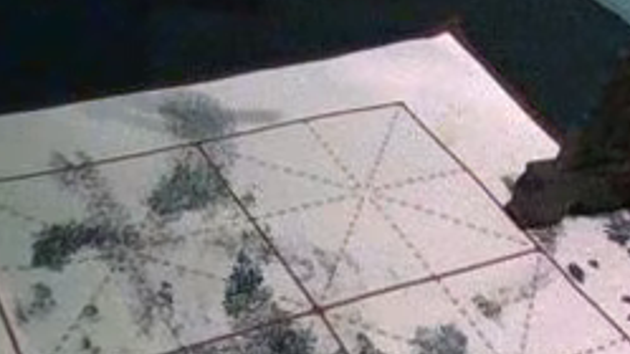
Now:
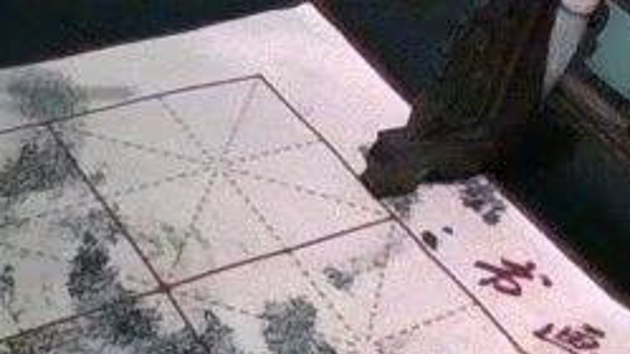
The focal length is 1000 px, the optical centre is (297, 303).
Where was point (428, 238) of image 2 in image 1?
[575, 271]
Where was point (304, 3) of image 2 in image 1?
[445, 34]
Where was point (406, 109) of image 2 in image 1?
[550, 141]
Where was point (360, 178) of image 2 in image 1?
[505, 208]
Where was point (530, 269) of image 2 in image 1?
out of view
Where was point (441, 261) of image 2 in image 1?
[588, 294]
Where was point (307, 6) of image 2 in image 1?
[447, 36]
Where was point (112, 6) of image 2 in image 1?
[257, 31]
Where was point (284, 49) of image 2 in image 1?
[425, 78]
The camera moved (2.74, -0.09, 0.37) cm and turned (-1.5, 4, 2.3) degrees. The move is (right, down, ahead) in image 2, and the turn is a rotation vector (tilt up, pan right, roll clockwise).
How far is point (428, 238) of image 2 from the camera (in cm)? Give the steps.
Match in image 1: (575, 271)
Lens distortion: small
Corrected for the turn = (575, 271) rotated by (1.5, -4, -2.3) degrees = (499, 236)
Shift in x = 499 - 428 = 71 px
Pixels from centre = 499 - 297 = 202 px
Depth = (focal length * move right - pixels from centre * move ahead) / shift = (1000 * 2.74 - 202 * 0.37) / 71 = (2740 - 74.74) / 71 = 2665.26 / 71 = 37.5 cm
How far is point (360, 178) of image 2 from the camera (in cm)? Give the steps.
Match in image 1: (505, 208)
Lens distortion: small
Corrected for the turn = (505, 208) rotated by (1.5, -4, -2.3) degrees = (429, 176)
Shift in x = 429 - 360 = 69 px
Pixels from centre = 429 - 297 = 132 px
Depth = (focal length * move right - pixels from centre * move ahead) / shift = (1000 * 2.74 - 132 * 0.37) / 69 = (2740 - 48.84) / 69 = 2691.16 / 69 = 39.0 cm
